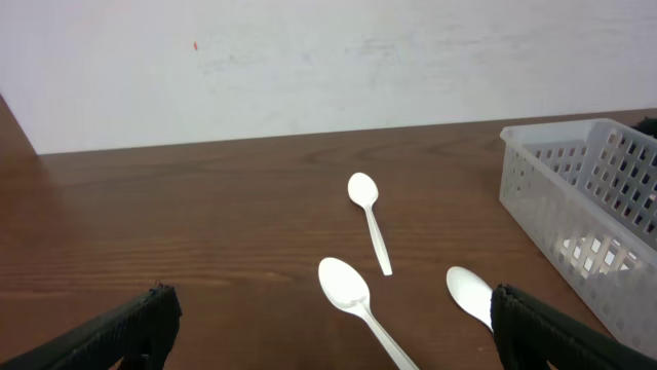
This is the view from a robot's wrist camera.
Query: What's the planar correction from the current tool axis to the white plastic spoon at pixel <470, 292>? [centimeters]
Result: 12.2 centimeters to the right, 13.7 centimeters down
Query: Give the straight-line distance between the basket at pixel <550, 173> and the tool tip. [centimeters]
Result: 27.9 centimeters
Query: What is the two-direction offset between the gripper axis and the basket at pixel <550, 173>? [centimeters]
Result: 19.4 centimeters to the right, 4.6 centimeters down
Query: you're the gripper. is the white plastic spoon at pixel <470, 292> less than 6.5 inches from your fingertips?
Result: no
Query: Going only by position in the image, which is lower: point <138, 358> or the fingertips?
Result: point <138, 358>
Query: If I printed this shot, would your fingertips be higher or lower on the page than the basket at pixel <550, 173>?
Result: lower
